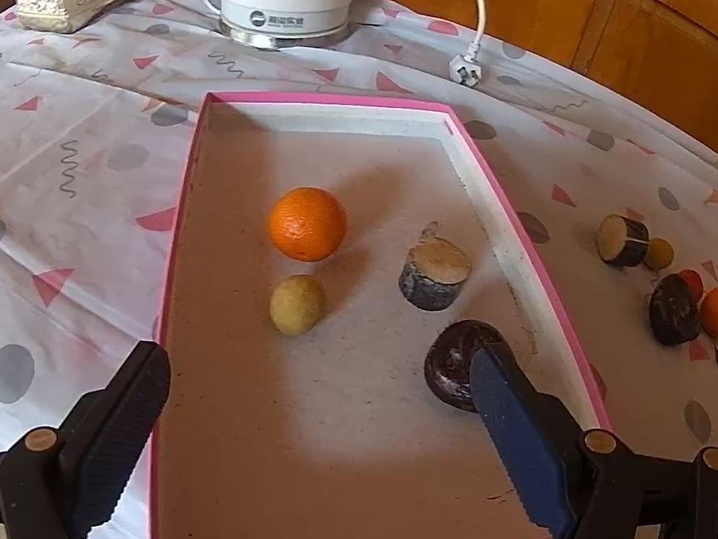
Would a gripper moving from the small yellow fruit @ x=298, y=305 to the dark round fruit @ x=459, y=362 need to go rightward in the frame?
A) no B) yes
B
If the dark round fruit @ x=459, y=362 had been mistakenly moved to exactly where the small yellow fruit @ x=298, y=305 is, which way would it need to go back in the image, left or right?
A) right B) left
A
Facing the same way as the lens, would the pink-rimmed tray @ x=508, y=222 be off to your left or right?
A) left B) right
B
